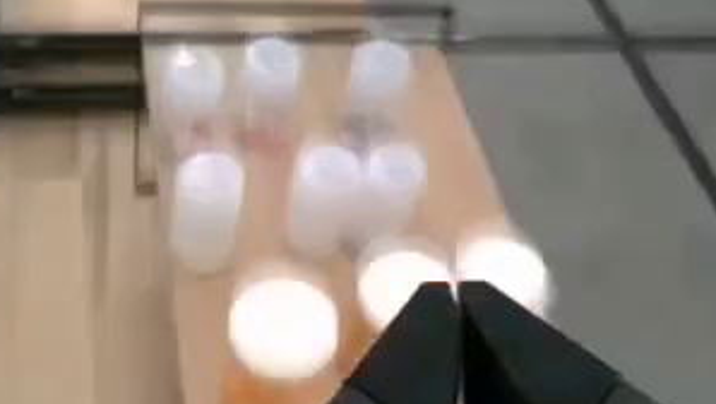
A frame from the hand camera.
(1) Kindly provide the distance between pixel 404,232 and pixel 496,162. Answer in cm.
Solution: Roughly 130.9 centimeters
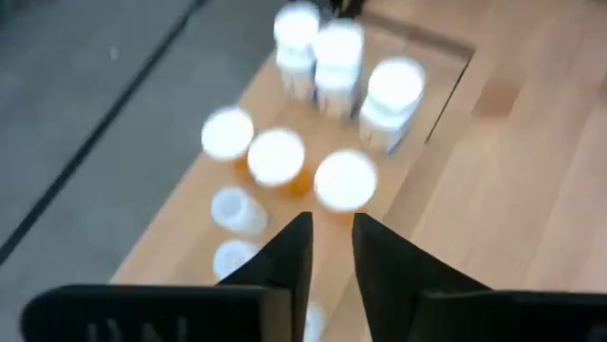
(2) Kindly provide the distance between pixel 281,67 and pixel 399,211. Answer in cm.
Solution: Roughly 25.1 centimeters
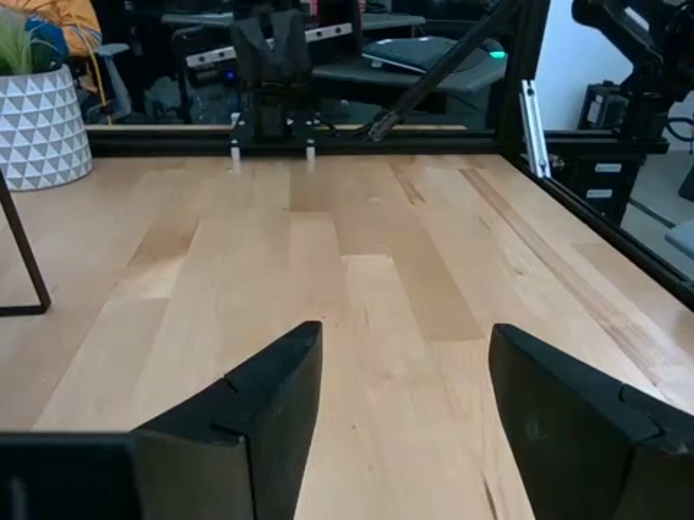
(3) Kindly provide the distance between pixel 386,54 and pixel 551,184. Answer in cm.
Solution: Roughly 49.9 centimeters
